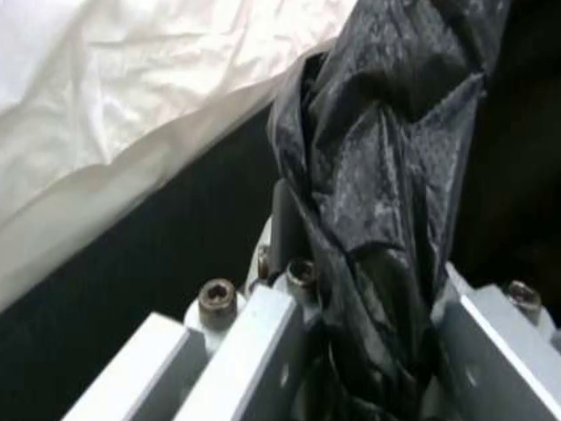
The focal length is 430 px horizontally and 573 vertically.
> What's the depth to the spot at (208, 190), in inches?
17.5
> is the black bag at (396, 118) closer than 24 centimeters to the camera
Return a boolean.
True
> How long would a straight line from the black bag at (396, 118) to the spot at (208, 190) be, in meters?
0.359
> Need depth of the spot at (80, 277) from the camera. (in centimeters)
35.2
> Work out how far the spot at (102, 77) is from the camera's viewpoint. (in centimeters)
28.3
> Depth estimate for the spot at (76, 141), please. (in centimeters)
28.5
